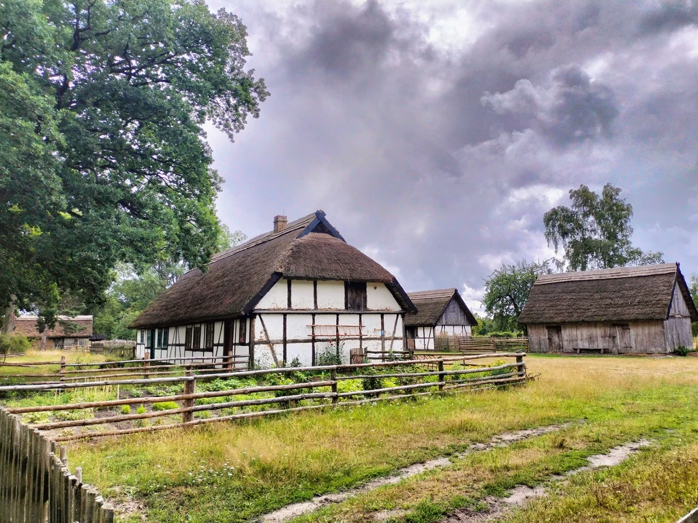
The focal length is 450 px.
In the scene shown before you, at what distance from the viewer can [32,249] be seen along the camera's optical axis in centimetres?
1453

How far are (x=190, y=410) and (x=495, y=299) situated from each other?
151 feet

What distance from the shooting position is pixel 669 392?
11875 millimetres

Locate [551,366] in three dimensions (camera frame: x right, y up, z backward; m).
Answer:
(9.27, -4.78, -20.47)

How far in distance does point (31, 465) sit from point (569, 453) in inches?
255

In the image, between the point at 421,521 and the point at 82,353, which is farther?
the point at 82,353

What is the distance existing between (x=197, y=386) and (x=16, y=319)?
4452 centimetres

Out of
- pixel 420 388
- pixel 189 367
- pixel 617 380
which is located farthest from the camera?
pixel 617 380

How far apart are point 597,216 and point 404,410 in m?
41.7

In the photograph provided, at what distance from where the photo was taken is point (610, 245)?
137 feet

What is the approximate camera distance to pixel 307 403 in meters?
9.52

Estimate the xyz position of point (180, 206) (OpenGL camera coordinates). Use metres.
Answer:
(-6.10, 1.98, -16.19)

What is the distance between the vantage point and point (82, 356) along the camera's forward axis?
106ft

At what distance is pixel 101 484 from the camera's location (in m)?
5.12

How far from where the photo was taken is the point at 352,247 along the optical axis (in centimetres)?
2264

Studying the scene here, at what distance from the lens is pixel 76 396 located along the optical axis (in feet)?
37.6

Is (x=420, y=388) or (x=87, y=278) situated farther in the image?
(x=87, y=278)

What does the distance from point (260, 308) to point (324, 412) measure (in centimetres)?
945

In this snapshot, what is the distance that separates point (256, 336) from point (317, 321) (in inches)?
114

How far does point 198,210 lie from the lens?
1653 centimetres

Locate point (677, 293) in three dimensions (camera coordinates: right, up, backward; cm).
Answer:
(2275, -224, -3103)

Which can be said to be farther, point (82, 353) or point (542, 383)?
point (82, 353)

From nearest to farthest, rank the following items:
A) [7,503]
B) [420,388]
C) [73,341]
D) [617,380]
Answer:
[7,503] → [420,388] → [617,380] → [73,341]
